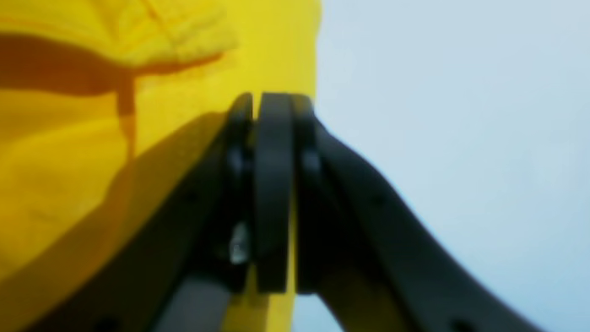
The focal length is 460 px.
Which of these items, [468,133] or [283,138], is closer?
[283,138]

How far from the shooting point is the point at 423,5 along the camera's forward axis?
241 millimetres

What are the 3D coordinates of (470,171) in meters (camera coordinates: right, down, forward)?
(0.094, 0.003, 0.251)

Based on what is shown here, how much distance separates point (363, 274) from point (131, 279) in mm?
36

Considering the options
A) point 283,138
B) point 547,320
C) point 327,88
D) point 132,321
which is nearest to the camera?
point 132,321

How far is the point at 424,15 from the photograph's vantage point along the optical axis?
24.1 cm

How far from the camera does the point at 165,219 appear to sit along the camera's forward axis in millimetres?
78

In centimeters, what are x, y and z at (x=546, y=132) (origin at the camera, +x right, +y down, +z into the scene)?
(15.7, -2.1, 29.4)

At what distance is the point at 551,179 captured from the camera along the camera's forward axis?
0.294 meters

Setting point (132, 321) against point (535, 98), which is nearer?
point (132, 321)

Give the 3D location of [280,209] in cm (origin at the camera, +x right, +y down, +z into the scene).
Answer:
(-0.3, 0.9, 9.2)

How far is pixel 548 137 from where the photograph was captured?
0.967 feet

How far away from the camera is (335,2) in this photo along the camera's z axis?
209 mm

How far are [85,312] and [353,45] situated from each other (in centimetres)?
17.9

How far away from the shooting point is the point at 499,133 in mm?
268

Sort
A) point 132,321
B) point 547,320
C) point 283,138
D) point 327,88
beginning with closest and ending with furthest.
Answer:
point 132,321 → point 283,138 → point 327,88 → point 547,320

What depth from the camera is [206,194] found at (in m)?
0.084

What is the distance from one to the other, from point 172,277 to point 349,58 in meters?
0.164

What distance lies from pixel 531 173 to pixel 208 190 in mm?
252

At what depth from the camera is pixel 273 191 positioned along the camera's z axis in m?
0.091

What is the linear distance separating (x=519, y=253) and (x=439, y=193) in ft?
0.244

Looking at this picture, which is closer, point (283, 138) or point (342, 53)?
point (283, 138)

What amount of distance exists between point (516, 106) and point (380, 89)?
10.9 cm
